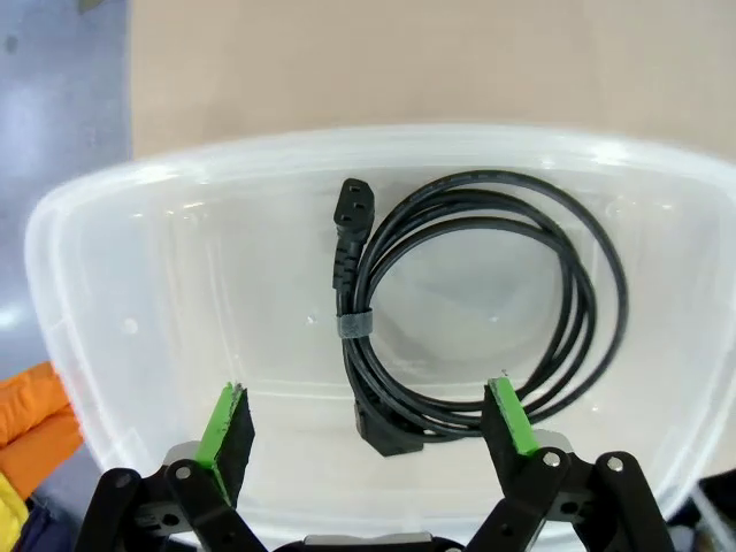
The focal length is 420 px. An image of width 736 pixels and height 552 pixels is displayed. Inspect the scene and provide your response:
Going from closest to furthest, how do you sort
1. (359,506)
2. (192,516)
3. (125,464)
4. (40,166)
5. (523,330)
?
1. (192,516)
2. (125,464)
3. (523,330)
4. (359,506)
5. (40,166)

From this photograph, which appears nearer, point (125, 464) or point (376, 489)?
point (125, 464)

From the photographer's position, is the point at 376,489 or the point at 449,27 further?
the point at 376,489

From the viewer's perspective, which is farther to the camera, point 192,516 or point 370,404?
point 370,404

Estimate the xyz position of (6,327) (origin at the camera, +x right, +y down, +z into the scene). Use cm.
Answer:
(-174.4, 20.7, 146.4)

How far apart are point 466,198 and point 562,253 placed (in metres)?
0.06

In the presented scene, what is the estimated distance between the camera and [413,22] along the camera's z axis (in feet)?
0.66

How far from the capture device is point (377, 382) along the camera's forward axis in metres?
0.23

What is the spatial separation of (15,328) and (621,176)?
7.271ft

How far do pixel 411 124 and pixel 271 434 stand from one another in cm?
23.9

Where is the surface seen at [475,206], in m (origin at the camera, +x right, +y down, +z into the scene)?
(0.056, -0.041, 0.210)

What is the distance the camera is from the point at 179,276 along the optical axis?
24.8 cm

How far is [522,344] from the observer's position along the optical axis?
261 millimetres

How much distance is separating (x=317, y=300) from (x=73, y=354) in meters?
0.15

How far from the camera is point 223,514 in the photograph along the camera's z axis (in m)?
0.08

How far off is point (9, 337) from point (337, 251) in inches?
84.90

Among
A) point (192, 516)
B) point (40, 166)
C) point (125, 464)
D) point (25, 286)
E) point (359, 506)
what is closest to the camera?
point (192, 516)

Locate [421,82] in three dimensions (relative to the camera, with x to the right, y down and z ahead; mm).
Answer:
(30, -113, 213)

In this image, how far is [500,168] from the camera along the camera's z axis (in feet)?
0.74

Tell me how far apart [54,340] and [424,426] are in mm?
207

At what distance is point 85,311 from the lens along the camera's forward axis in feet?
0.56

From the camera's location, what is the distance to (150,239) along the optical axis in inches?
8.61

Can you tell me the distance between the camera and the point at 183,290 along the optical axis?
0.25 metres
